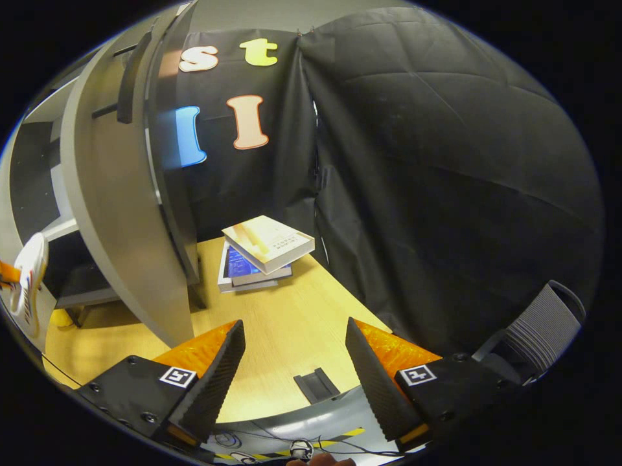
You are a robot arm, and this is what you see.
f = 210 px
Could you work out the distance between the spot at pixel (407,175) and the desk seen at (280,330)? Answer in centimeters. Answer in JSON.
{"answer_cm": 62.8}
does the spot at pixel (343,284) sit further than 57cm away from the lens
Answer in JSON.
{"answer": true}
Out of the desk seen at (280,330) and the spot at pixel (273,139), which one is the farther away? Answer in JSON.
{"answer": "spot at pixel (273,139)"}
From where the camera sits, does the spot at pixel (337,270) lie nearer than the spot at pixel (407,175)? Answer in JSON.
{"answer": false}
The spot at pixel (184,269) — depth? Answer in centimeters. Answer in JSON.
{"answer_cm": 34.0}
